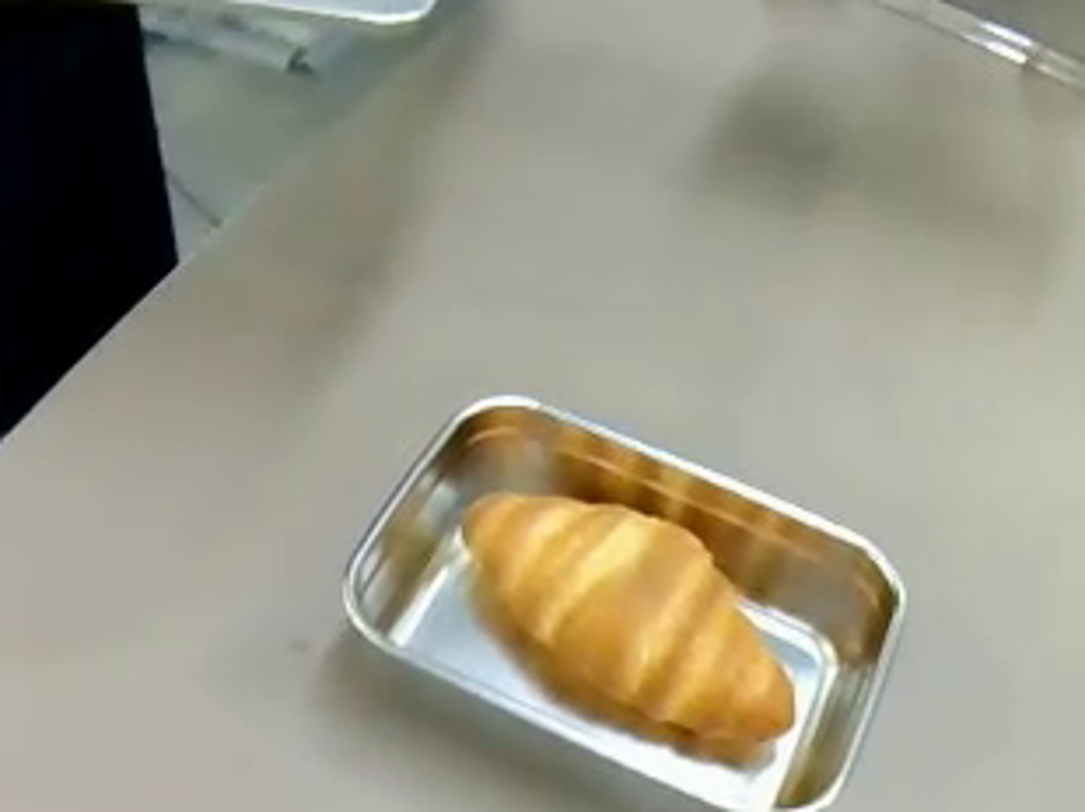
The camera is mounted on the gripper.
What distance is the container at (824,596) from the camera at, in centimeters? 47.9
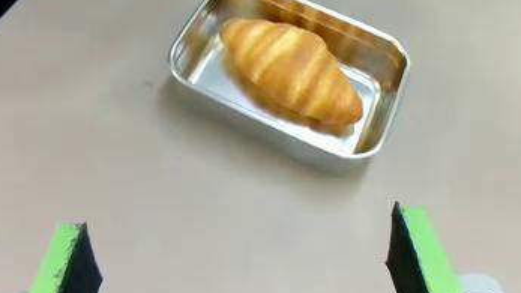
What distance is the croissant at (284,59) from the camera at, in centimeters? 45.7
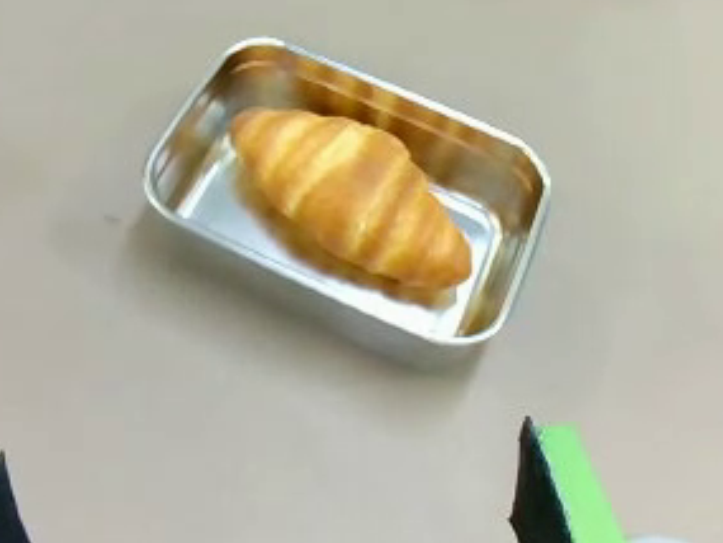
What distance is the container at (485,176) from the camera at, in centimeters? 48.0
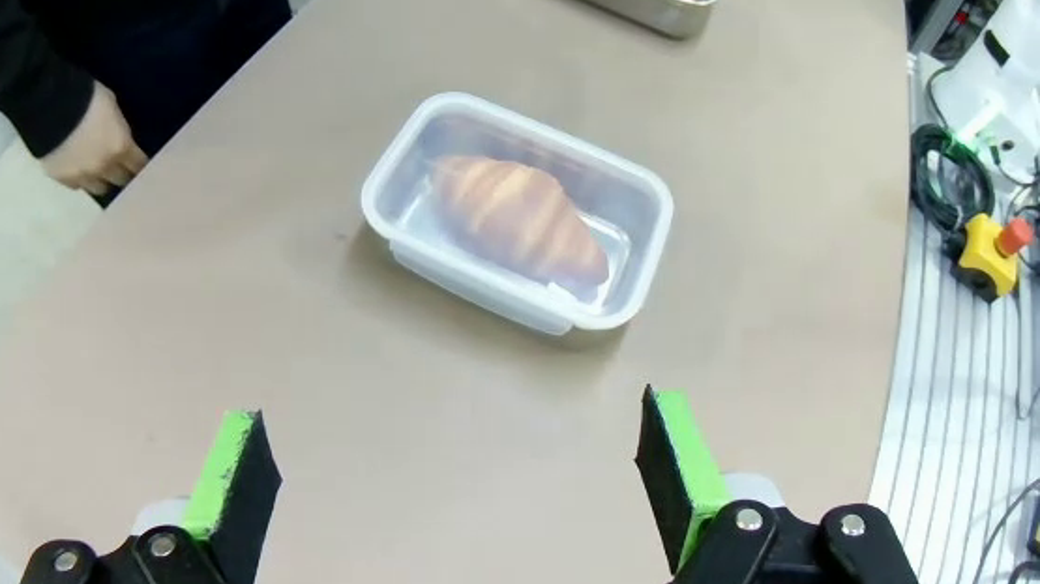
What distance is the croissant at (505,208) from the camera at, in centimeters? 46.0
